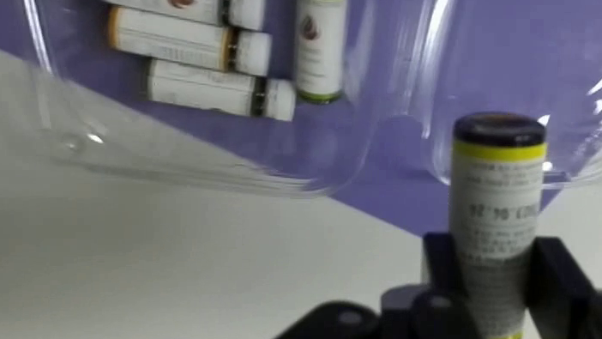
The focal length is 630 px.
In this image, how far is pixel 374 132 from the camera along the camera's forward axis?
36.2 cm

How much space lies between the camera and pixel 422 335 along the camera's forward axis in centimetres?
11.2

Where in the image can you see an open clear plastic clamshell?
[442, 16]

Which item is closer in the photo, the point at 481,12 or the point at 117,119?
the point at 481,12

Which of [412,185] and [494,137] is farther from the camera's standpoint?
[412,185]

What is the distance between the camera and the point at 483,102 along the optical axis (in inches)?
13.46

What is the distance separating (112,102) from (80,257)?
132 millimetres

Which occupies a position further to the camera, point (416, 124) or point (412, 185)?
point (412, 185)

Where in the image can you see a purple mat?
(392, 196)

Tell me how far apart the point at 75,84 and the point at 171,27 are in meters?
0.084

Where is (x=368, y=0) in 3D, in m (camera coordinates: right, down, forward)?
(0.034, -0.084, 0.319)

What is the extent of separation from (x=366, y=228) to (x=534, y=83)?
0.458ft

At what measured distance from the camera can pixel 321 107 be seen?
357 millimetres

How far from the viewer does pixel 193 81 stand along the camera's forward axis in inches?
13.21

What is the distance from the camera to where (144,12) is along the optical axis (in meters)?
0.315

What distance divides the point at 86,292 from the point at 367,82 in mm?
264

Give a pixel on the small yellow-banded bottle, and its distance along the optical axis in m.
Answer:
[498,196], 0.149 m

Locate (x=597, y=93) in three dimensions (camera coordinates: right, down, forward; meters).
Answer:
(0.162, -0.042, 0.330)

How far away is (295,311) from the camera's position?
0.456 metres

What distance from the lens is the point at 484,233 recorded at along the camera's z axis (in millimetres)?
154
